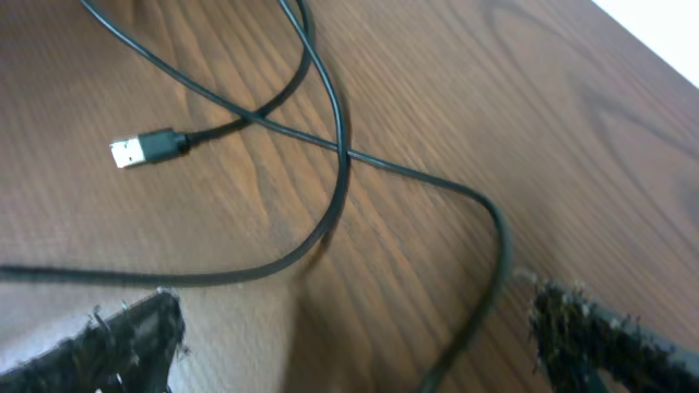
- Depth to the point at (439, 271), please. Measure in cm. Number only.
= 19.1
- What's the z-distance of the point at (333, 321) from the camera? Measure in cm. Number only.
= 17.1
- Depth estimate for the point at (309, 325), please. Measure in cm. Number only.
= 16.8
- Guess how far the point at (502, 19) is from the lens. Measure in cm. Number only.
= 29.2
- Now find how far the point at (333, 321) is from the point at (25, 207). Measure in cm. Number only.
= 15.7
- I'd like to know which is nearer the camera: the point at (615, 242) or the point at (25, 207).
= point at (25, 207)
- How far would I have to move to get from the point at (615, 242) to the point at (309, 325) in a straight line? Measure in cm. Number only.
= 19.5
- From this vantage point, how far off is the point at (291, 362)? Measure in cm. Number only.
= 16.0
